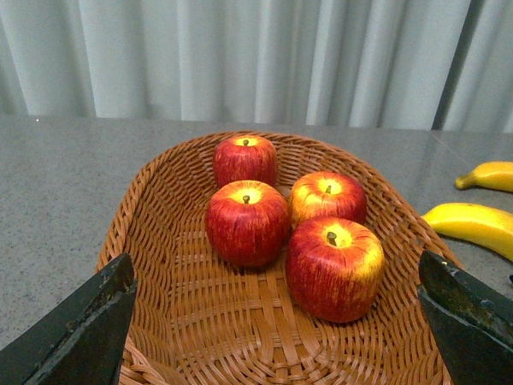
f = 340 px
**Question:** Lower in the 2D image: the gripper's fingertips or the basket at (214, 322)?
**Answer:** In the 2D image, the basket at (214, 322) appears lower than the gripper's fingertips.

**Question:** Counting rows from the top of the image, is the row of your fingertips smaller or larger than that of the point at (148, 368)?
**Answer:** The row number is smaller for the fingertips.

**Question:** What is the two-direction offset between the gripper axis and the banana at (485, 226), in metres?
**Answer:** The alignment correction needed for the banana at (485, 226) in the end effector's frame is 0.235 m to the right and 0.133 m down.

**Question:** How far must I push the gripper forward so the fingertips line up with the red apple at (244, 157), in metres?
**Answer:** 0.230 m from the fingertips.

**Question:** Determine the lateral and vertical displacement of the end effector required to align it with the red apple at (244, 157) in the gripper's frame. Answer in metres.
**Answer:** The alignment correction needed for the red apple at (244, 157) in the gripper's own frame is 0.004 m to the left and 0.077 m down.

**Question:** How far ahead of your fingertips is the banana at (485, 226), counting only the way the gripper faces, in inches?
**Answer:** It's 7.5 in.

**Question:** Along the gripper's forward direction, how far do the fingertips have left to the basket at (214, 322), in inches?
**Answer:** 3.3 in in the pointing direction.

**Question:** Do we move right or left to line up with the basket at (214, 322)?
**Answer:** Going by the photo, left.

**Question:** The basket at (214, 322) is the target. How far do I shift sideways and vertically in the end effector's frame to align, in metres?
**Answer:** Aligning the claw with the basket at (214, 322) in gripper coordinates takes 0.027 m to the left and 0.137 m down.

